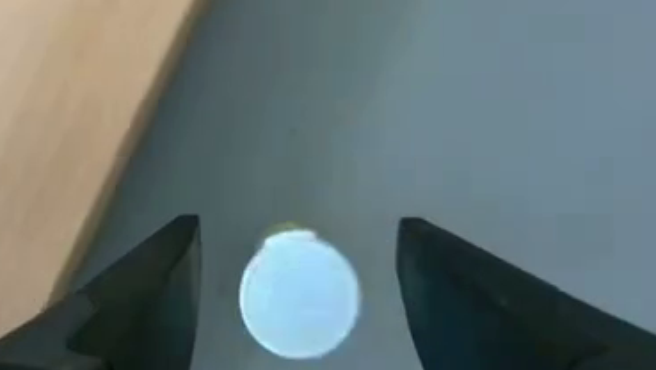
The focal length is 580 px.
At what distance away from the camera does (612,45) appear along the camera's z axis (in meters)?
0.189

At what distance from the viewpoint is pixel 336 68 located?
0.179 meters

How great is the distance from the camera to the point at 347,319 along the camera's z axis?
4.65 inches

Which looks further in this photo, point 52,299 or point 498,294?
point 52,299

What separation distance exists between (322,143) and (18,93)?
0.089 meters

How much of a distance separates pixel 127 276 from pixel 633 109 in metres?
0.170

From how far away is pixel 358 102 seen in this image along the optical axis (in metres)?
0.180

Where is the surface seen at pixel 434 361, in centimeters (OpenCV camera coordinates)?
(1.6, 2.7, 9.5)

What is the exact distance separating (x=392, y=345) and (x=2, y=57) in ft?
0.453

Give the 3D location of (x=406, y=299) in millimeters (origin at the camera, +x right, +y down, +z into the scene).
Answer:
(13, 20, 105)

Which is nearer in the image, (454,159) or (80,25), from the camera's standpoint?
(80,25)

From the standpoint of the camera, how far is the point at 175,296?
8.2 cm

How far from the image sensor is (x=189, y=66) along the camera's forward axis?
0.173 metres

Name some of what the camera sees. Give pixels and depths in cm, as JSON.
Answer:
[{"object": "small white-capped bottle", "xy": [299, 296], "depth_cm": 11.7}]

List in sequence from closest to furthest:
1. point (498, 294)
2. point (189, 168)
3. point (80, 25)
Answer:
1. point (498, 294)
2. point (80, 25)
3. point (189, 168)

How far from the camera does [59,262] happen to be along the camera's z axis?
132 millimetres

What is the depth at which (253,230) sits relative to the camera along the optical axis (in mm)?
178
